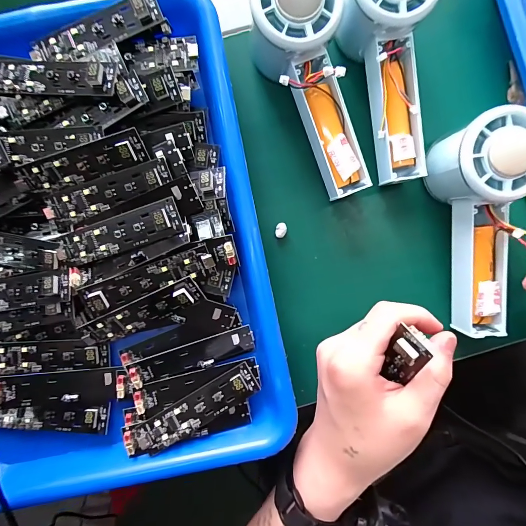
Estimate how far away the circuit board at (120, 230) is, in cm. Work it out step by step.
Opposite edges: (59, 255), (179, 213)
Actual size ≈ 8.6 cm
Apparent size = √((179 - 59)² + (255 - 213)²) = 127 px
Focal length ≈ 330 px
Distance from the camera = focal length · actual size / apparent size = 330 · 8.6 / 127 = 22.3 cm
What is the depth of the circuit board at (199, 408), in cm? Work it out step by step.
Opposite edges: (124, 446), (260, 384)
Actual size ≈ 10.9 cm
Apparent size = √((260 - 124)² + (446 - 384)²) = 149 px
Distance from the camera = focal length · actual size / apparent size = 330 · 10.9 / 149 = 24.1 cm
